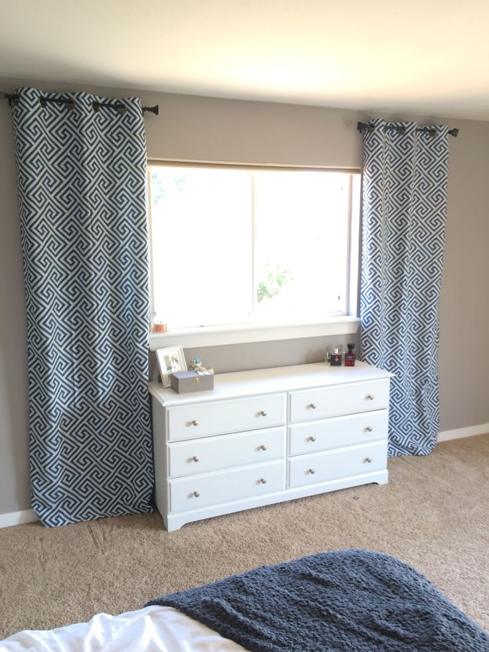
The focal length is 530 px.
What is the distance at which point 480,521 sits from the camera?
2963 millimetres

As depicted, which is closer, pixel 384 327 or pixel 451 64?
pixel 451 64

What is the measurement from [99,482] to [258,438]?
92 centimetres

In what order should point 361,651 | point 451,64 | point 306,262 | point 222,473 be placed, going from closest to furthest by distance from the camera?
point 361,651 < point 451,64 < point 222,473 < point 306,262

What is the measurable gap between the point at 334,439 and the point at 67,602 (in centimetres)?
167

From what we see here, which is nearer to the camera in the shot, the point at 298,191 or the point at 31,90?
the point at 31,90

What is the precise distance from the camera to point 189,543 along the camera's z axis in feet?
9.03

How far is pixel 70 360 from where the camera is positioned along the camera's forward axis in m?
2.86

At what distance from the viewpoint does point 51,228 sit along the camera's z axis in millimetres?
2730

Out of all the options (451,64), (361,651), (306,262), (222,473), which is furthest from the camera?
(306,262)

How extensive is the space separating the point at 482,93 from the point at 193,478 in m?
2.69

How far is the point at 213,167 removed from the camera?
3.09 meters

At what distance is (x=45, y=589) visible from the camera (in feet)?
7.84

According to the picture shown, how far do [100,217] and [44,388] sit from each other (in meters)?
0.95

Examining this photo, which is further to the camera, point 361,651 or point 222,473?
point 222,473

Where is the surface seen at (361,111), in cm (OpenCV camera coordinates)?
(75, -137, 341)

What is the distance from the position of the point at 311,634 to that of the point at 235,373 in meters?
2.01

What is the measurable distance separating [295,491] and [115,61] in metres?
2.46

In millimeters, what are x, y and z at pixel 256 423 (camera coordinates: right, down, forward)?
(65, 545, 2994)

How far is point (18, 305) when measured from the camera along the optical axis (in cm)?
281

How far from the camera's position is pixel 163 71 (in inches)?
101

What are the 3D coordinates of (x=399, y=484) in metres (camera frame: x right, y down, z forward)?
(0.99, 1.00, 3.39)

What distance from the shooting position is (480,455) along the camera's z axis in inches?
150
